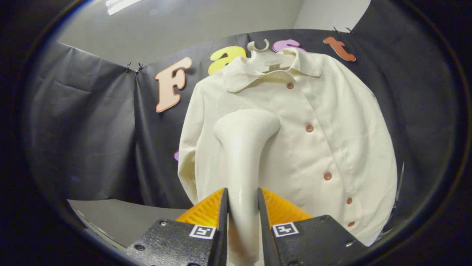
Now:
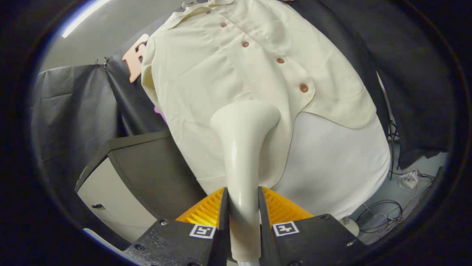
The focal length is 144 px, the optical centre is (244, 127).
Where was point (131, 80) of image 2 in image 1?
[158, 109]
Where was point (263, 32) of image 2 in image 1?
[350, 153]
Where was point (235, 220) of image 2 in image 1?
moved
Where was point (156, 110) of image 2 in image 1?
[176, 155]
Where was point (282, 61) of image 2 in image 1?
[352, 198]
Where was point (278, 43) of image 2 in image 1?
[357, 174]
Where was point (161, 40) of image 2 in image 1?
[215, 108]
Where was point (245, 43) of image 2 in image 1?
[329, 169]
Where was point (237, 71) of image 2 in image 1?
[309, 207]
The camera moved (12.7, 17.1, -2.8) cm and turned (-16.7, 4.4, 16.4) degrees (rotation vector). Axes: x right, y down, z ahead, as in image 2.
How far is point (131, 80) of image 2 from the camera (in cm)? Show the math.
Same point in image 1: (158, 109)
Lens distortion: too large to triangulate
Estimated depth ≈ 61.9 cm
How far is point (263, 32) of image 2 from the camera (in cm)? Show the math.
Same point in image 1: (350, 153)
Lens distortion: too large to triangulate
Estimated depth ≈ 24.0 cm
